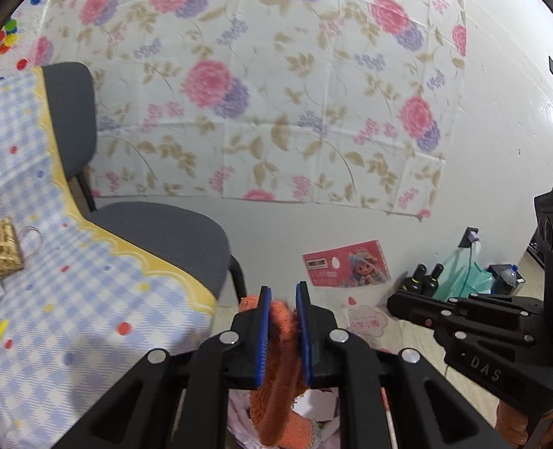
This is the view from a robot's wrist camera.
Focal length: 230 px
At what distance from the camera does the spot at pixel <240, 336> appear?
0.077m

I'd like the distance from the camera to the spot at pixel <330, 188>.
0.560m

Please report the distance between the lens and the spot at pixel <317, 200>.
0.575m

